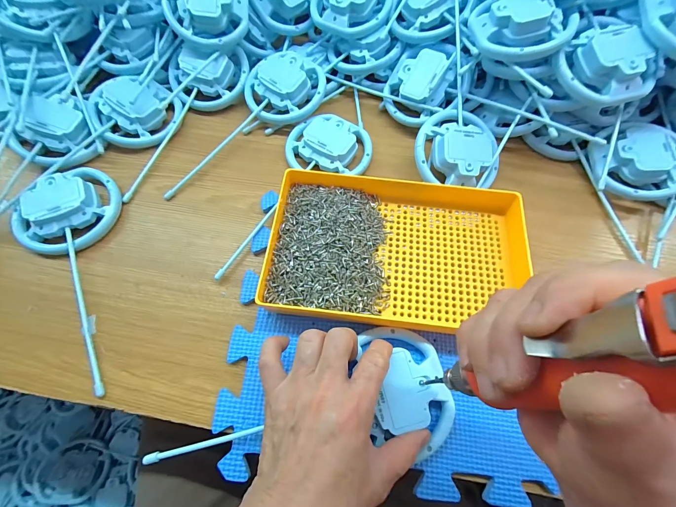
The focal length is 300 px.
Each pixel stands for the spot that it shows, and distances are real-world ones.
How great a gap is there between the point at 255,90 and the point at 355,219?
0.230 metres

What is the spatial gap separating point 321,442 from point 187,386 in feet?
0.513

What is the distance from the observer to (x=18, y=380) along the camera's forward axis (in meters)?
0.275

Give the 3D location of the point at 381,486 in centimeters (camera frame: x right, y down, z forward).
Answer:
(2.8, 14.9, 19.4)

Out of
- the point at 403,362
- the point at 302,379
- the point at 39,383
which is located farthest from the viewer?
the point at 39,383

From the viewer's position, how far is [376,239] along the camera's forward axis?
0.311m

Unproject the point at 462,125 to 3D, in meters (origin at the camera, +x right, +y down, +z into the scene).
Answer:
(0.144, -0.148, 0.349)

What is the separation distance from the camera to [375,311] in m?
0.281

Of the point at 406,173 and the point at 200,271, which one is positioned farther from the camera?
the point at 406,173

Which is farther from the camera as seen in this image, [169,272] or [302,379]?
[169,272]

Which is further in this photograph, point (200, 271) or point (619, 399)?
point (200, 271)

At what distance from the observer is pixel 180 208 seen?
35.2 cm

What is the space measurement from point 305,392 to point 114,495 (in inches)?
24.80

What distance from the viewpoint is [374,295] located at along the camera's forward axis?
0.933 ft

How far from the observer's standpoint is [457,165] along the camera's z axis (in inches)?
13.13

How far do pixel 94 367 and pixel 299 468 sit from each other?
0.217m

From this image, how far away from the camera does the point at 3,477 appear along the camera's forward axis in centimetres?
58.9

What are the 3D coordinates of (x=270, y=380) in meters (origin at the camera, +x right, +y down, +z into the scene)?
(-0.049, 0.092, 0.220)

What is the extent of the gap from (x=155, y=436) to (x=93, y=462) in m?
0.311

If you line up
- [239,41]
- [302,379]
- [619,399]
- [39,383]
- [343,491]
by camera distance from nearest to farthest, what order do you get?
1. [619,399]
2. [343,491]
3. [302,379]
4. [39,383]
5. [239,41]

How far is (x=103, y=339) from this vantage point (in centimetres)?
28.9

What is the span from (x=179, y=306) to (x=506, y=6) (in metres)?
0.454

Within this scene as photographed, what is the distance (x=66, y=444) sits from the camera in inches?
22.59
